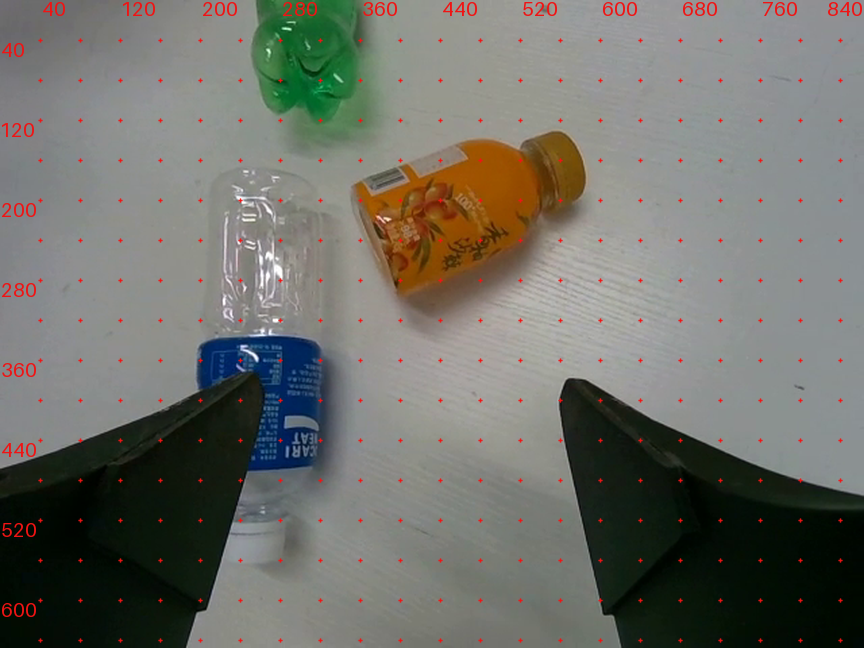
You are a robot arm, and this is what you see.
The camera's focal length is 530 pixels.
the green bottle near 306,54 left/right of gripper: left
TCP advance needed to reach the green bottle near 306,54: 22 cm
